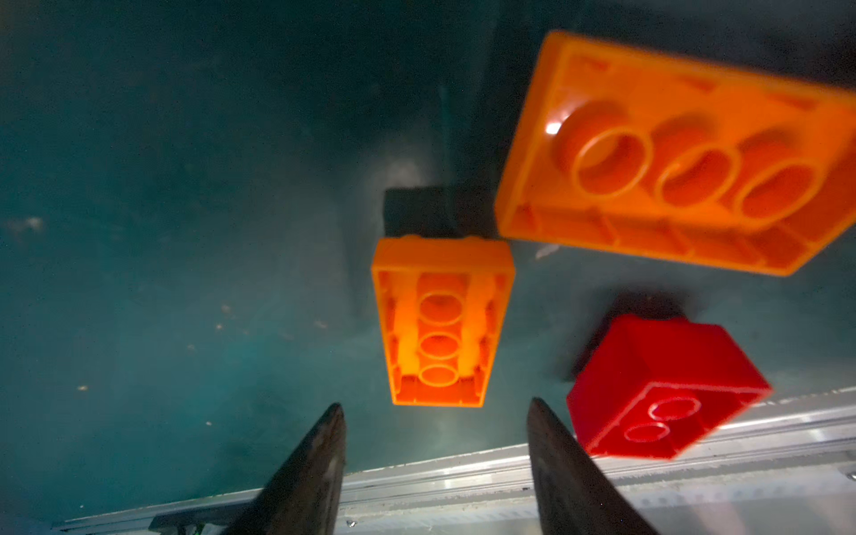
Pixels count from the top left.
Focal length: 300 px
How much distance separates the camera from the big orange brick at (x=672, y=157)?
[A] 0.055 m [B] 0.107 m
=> A
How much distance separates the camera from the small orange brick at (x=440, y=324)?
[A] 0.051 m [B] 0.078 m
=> B
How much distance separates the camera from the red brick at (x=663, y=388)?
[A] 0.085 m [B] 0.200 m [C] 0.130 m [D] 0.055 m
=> A
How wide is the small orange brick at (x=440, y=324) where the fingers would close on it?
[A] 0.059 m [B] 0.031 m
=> B
